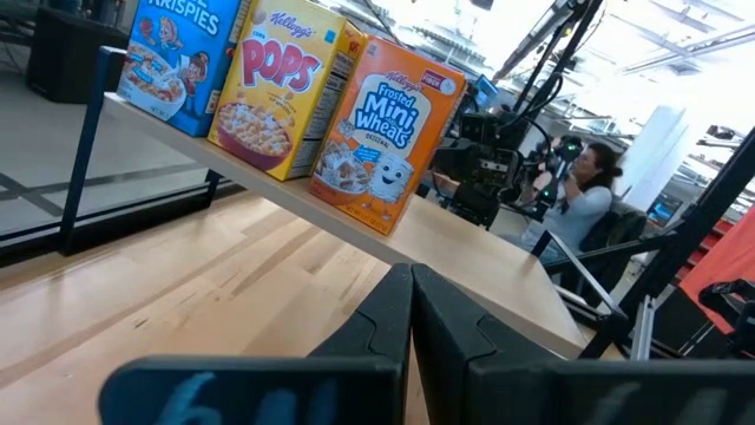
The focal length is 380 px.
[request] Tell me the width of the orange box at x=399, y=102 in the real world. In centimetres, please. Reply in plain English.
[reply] Looks like 7.4 centimeters.
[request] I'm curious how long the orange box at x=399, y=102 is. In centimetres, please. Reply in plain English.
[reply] close to 11.8 centimeters
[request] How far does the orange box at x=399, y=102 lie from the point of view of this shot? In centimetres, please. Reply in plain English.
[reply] About 25.7 centimeters.
